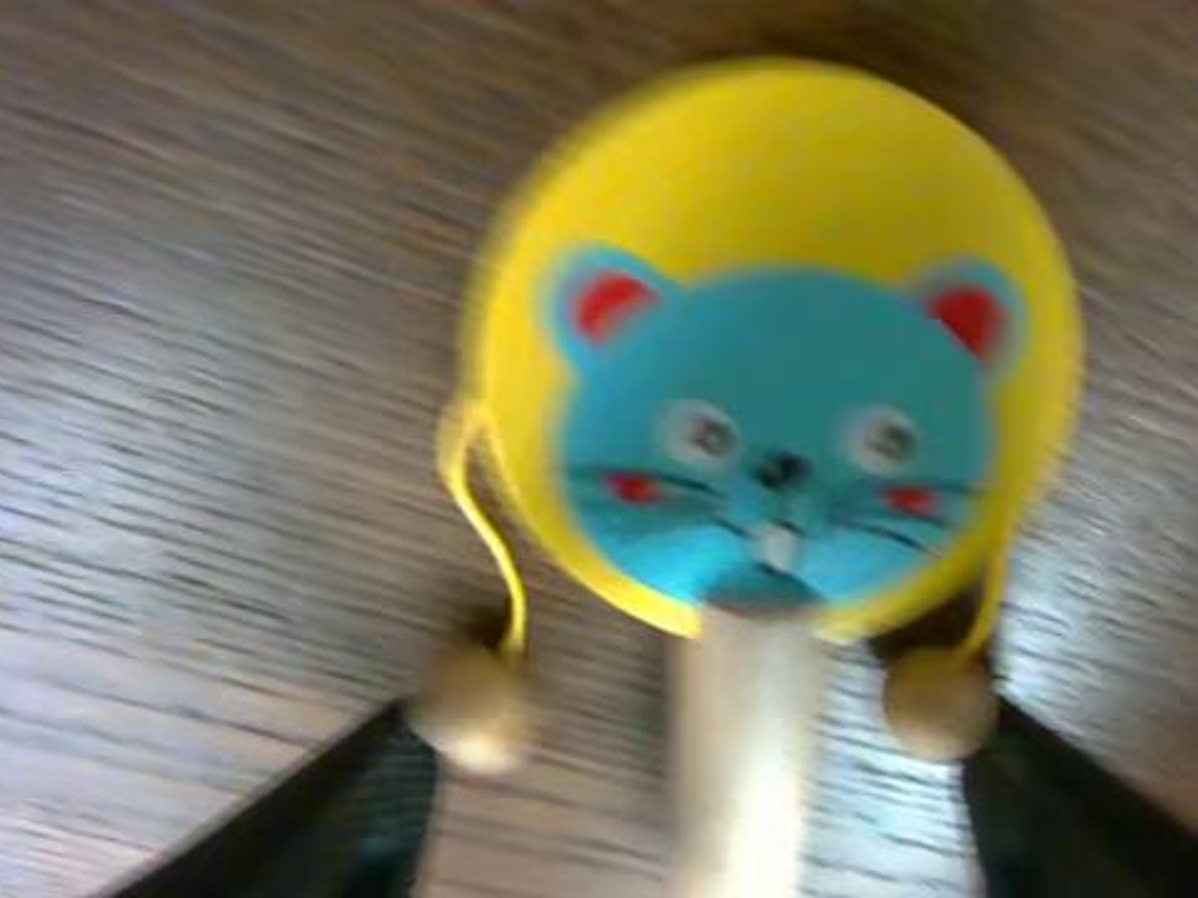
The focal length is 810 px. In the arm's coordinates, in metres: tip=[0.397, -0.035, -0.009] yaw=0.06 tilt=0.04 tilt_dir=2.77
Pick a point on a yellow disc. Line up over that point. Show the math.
Yellow disc: at (769, 188)
Spot straight below the gripper: (696, 738)
Gap right in the picture ≈ 0.005 m
Gap up in the picture ≈ 0.063 m
Picture right, in the arm's axes = (cos(yaw), sin(yaw)) = (cos(0.06), sin(0.06)) = (0.998, 0.060)
Picture up, in the arm's axes = (-sin(yaw), cos(yaw)) = (-0.060, 0.998)
Move = gap right * picture right + gap up * picture up = 0.005 * (0.998, 0.060) + 0.063 * (-0.060, 0.998) = (0.001, 0.063) m
Goal = tip + move = (0.397, -0.035) + (0.001, 0.063) = (0.398, 0.028) m
Length of the move = sqrt(0.001^2 + 0.063^2) = 0.063 m
Lined up already (within 0.02 m)? 0.063 >= 0.02, so no
